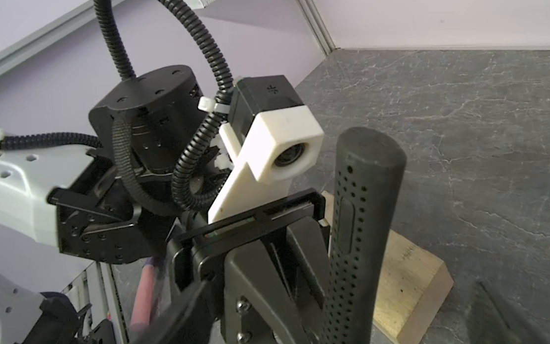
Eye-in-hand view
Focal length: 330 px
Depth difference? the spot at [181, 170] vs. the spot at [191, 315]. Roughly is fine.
approximately 108 mm
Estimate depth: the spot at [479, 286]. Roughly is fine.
approximately 94 mm
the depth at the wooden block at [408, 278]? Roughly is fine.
approximately 329 mm
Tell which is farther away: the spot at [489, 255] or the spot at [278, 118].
the spot at [489, 255]
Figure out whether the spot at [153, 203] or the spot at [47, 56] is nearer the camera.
the spot at [153, 203]
